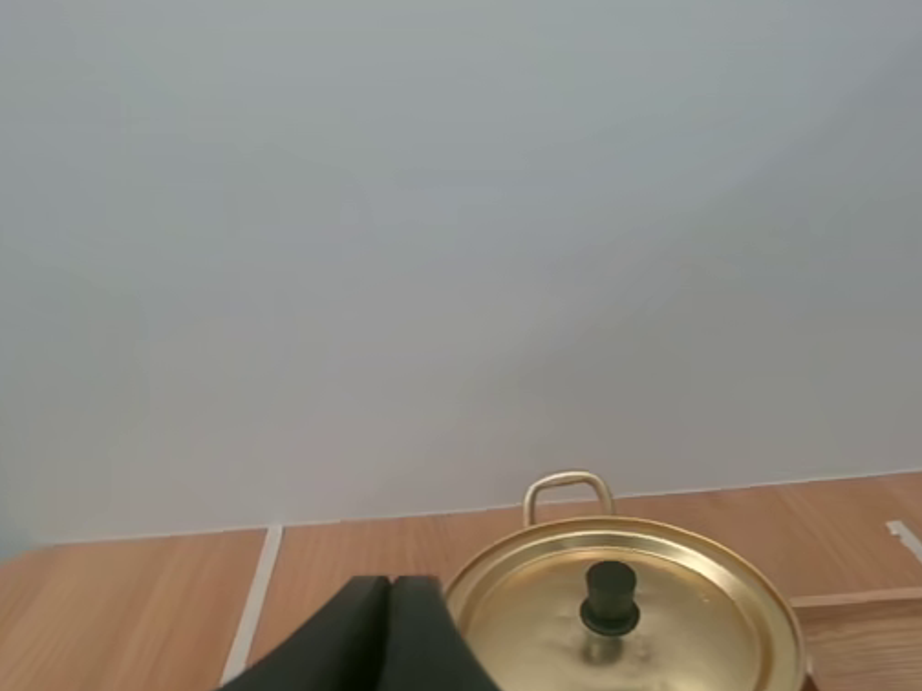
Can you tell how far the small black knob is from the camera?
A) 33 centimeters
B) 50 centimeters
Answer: A
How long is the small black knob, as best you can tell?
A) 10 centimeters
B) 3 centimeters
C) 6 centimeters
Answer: B
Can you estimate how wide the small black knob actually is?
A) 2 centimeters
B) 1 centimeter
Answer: A
